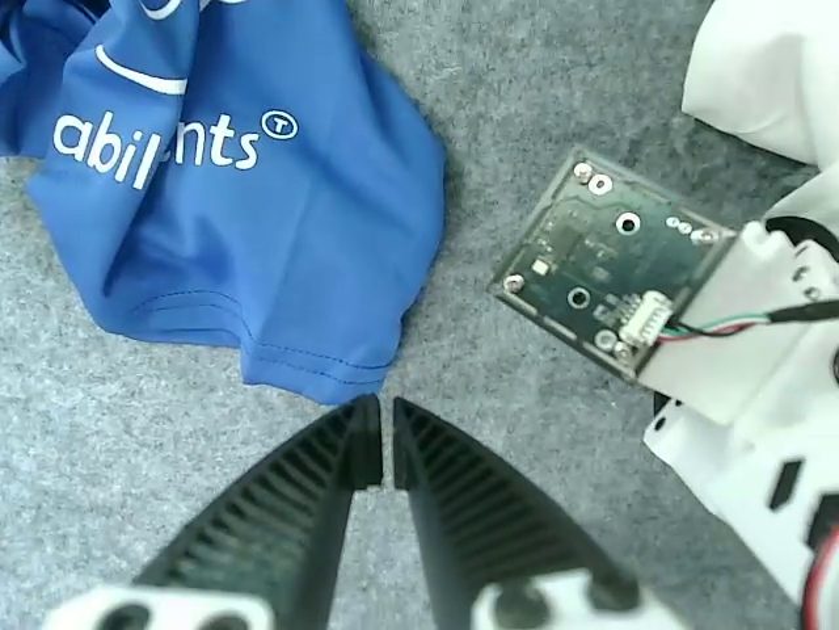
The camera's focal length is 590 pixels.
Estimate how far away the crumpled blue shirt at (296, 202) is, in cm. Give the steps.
Real size ≈ 13.8 cm
Edges: (34, 202), (443, 202)
Size in the image = 443 - 34 = 409 px
Distance from the camera = focal length * real size / size in the image = 590 * 13.8 / 409 = 19.9 cm
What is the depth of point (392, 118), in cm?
20.7
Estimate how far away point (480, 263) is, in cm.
23.3
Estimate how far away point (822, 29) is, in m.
0.17
